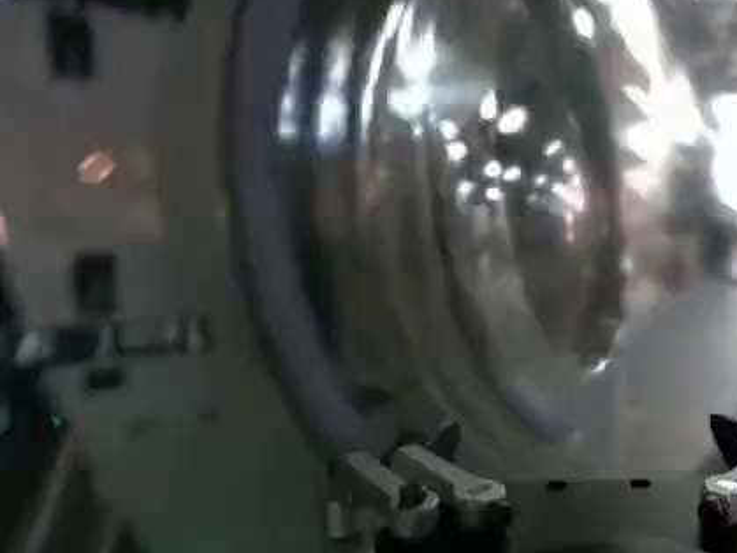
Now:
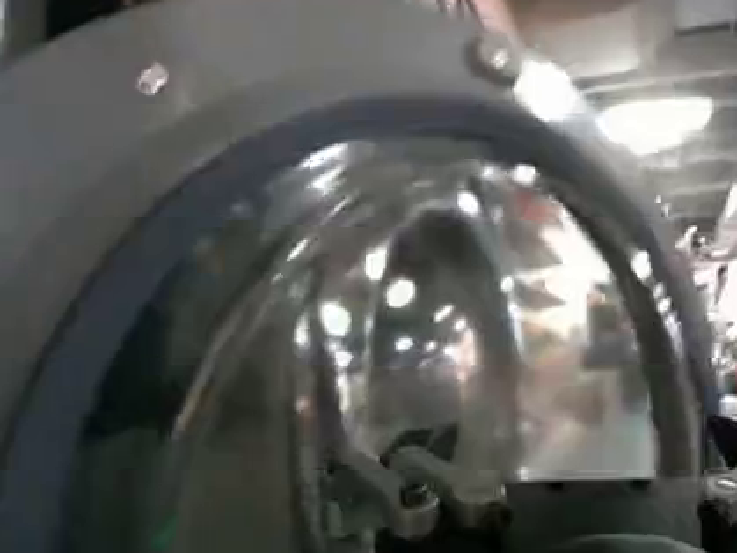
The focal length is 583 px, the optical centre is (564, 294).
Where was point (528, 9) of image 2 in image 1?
out of view
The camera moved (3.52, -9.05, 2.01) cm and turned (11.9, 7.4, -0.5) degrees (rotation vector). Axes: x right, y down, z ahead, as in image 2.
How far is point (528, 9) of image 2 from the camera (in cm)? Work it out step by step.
In image 1: out of view, so can't triangulate
Estimated depth ≈ 577.3 cm
